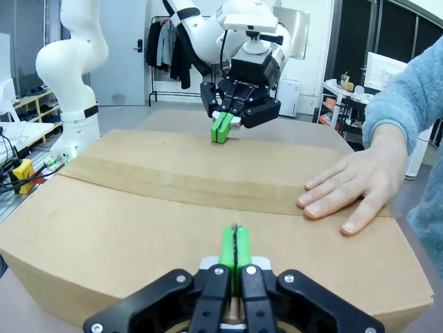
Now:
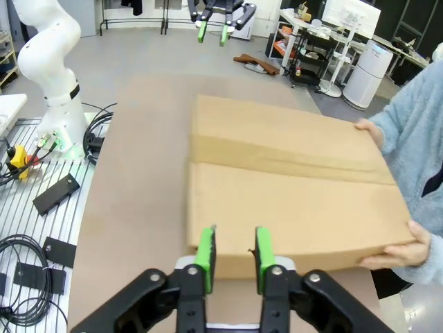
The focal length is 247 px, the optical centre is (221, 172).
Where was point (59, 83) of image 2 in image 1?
[75, 96]
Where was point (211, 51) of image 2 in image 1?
hidden
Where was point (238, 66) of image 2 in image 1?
hidden
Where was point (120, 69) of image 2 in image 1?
hidden
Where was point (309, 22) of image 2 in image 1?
[352, 91]
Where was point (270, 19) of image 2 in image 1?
[315, 94]
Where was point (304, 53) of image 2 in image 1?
[350, 123]
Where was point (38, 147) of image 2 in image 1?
[45, 164]
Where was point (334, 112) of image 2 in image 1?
hidden
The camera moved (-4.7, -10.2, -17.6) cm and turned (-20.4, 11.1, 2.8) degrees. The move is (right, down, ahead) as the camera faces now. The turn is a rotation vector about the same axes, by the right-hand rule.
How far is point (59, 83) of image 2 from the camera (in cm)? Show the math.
Match in image 1: (75, 96)
Lens distortion: too large to triangulate
Depth ~ 54.1 cm
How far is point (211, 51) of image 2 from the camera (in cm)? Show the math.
Match in image 1: hidden, so can't triangulate
Depth ~ 304.1 cm
